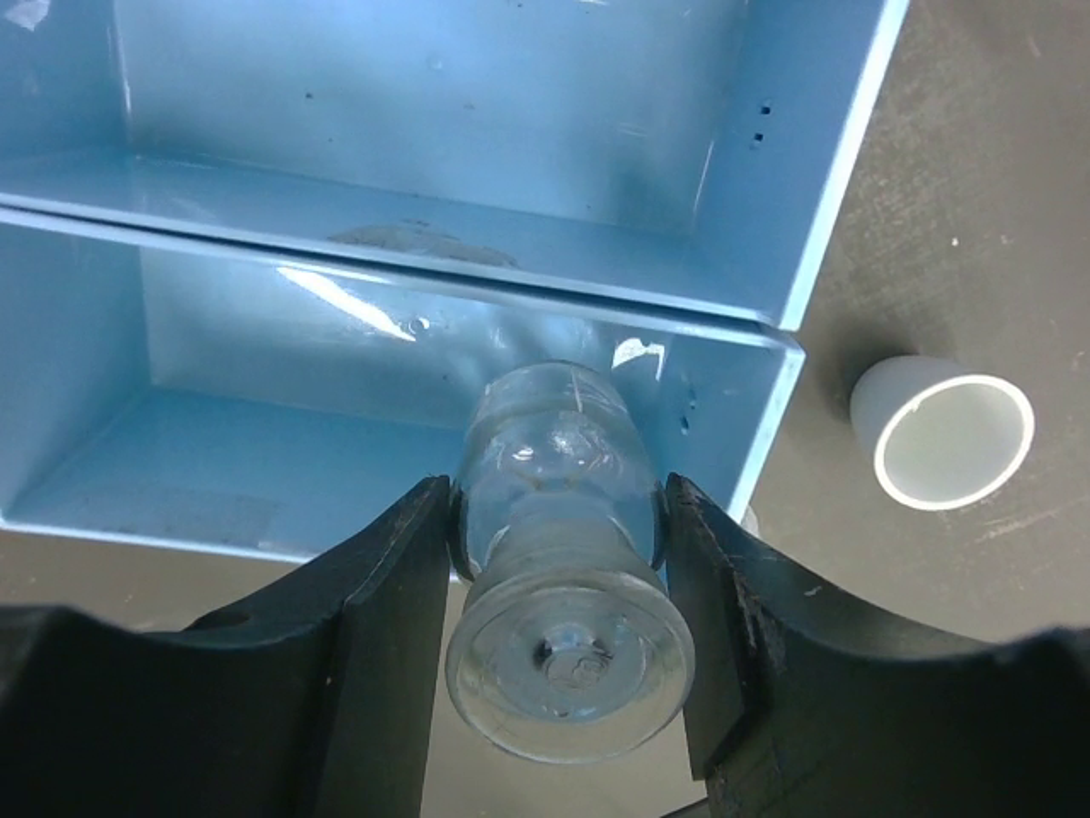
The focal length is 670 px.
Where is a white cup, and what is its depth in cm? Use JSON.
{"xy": [944, 433], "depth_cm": 20.7}
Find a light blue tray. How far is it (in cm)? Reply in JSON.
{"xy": [653, 152], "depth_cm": 18.6}
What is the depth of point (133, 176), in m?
0.151
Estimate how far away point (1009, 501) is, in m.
0.248
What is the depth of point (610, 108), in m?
0.181
